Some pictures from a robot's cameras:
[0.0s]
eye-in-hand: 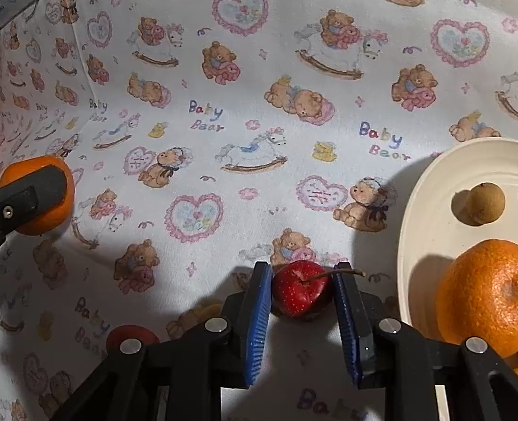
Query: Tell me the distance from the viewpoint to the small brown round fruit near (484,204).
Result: Approx. 11.7 centimeters.
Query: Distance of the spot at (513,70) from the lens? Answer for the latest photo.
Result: Approx. 10.7 centimeters.
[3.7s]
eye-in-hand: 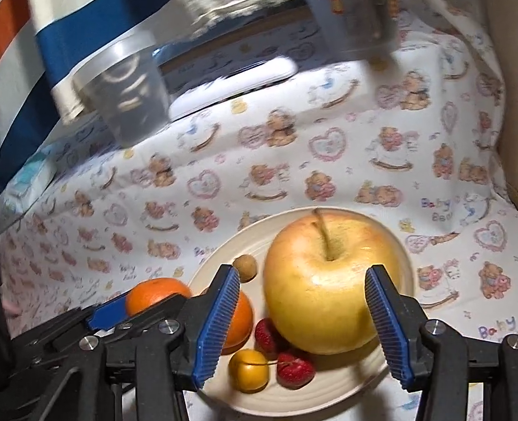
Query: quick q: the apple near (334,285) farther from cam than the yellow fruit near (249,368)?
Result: No.
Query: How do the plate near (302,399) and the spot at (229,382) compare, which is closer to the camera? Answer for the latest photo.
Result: The plate near (302,399).
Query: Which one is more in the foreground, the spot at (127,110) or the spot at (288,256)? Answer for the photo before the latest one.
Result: The spot at (288,256).
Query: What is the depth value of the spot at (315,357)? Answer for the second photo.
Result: Approx. 18.1 centimeters.
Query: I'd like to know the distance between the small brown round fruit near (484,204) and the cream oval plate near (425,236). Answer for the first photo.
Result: Approx. 4.0 centimeters.
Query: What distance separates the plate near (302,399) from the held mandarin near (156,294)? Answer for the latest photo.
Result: Approx. 11.8 centimeters.
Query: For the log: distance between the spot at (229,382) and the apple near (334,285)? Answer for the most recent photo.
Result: Approx. 11.7 centimeters.
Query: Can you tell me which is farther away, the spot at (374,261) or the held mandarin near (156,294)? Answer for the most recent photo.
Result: The held mandarin near (156,294).
